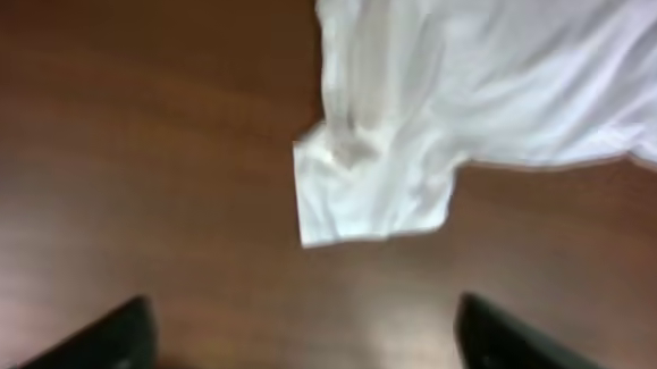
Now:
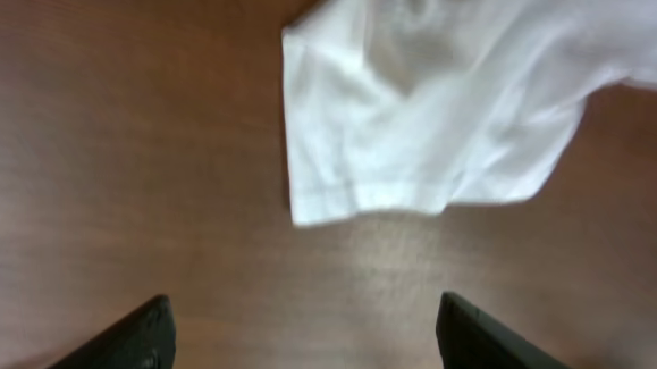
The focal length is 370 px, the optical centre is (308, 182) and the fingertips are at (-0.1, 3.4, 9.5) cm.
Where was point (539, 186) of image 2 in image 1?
[444, 219]
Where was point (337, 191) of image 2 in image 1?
[326, 226]
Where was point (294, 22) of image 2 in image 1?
[298, 138]
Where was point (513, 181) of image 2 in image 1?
[425, 217]
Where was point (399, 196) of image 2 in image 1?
[362, 228]
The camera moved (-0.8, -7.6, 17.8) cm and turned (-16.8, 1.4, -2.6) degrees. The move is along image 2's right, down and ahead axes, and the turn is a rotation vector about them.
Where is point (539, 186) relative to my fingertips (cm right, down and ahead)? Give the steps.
In image 1: (444, 219)
Lens distortion: small
Corrected for the turn = (444, 219) rotated by (16.8, -1.4, 2.6) degrees = (436, 116)
Parallax in x = 436 - 539 = -103 px
Pixels from centre = 436 - 308 = 128 px
Depth = (focal length * move right - pixels from centre * move ahead) / parallax = (370 * (-0.8) - 128 * 17.8) / (-103) = (-296 - 2278.4) / (-103) = -2574.4 / (-103) = 25.0 cm
Right of the camera ≈ 15.8 cm
Down from the camera ≈ 0.3 cm
Offset = (right, down, depth) - fingertips = (15.8, 0.3, 25.0) - (-0.1, 3.4, 9.5) = (15.9, -3.1, 15.5) cm
Between the fingers? no
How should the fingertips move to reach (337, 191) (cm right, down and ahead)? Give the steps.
In image 1: (326, 226)
Lens distortion: small
Corrected for the turn = (326, 226) rotated by (16.8, -1.4, 2.6) degrees = (317, 117)
Parallax in y = 117 - 191 = -74 px
Pixels from centre = 117 - 182 = -65 px
Depth = (focal length * move down - pixels from centre * move ahead) / parallax = (370 * (-7.6) - (-65) * 17.8) / (-74) = (-2812 - (-1157)) / (-74) = -1655 / (-74) = 22.4 cm
Right of the camera = (x - centre x) * depth / focal length = (337 - 308) * 22.4 / 370 = 1.8 cm
Down from the camera = (y - centre y) * depth / focal length = (191 - 182) * 22.4 / 370 = 0.5 cm
Offset = (right, down, depth) - fingertips = (1.8, 0.5, 22.4) - (-0.1, 3.4, 9.5) = (1.9, -2.9, 12.9) cm
Between the fingers? no
